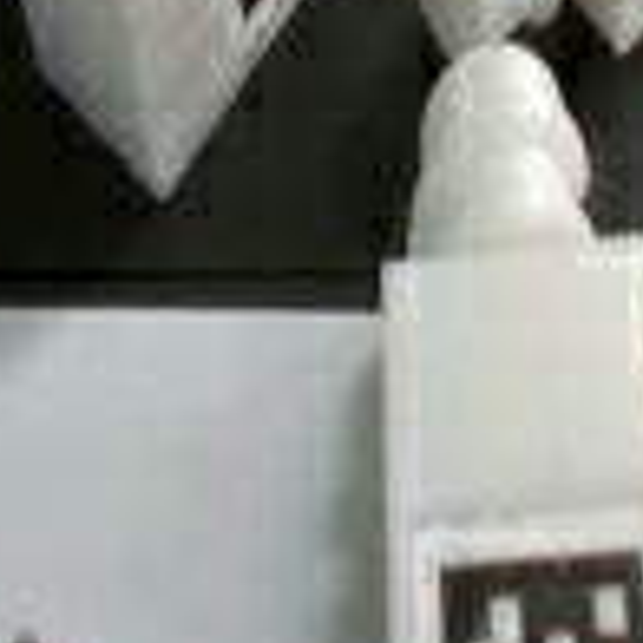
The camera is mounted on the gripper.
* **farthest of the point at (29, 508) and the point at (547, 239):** the point at (29, 508)
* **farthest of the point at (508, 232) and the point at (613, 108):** the point at (613, 108)
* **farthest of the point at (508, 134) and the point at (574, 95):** the point at (574, 95)
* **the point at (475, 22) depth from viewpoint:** 0.153 metres
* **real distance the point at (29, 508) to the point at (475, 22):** 0.074 metres
